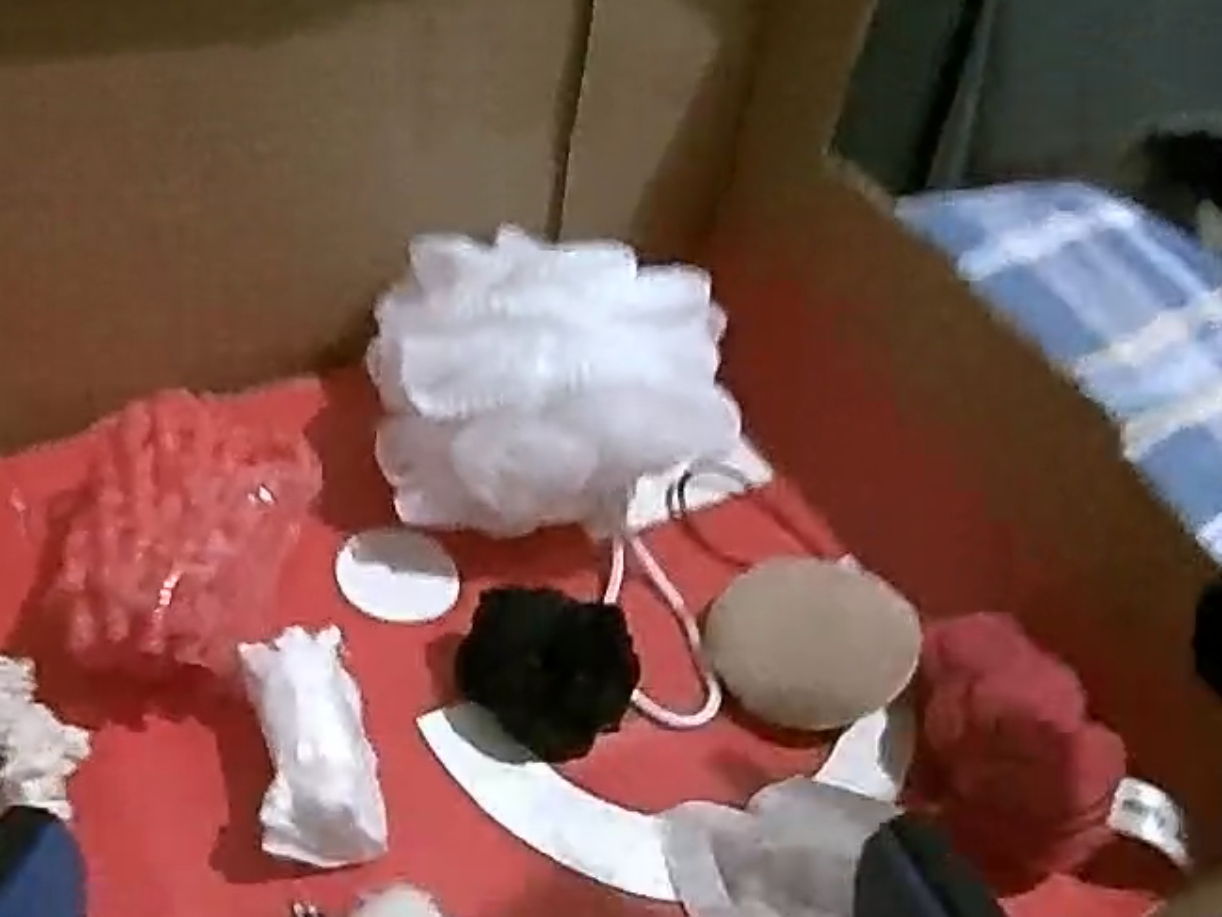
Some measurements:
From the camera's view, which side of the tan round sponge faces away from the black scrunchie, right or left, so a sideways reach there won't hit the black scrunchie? right
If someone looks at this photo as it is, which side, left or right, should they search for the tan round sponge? right
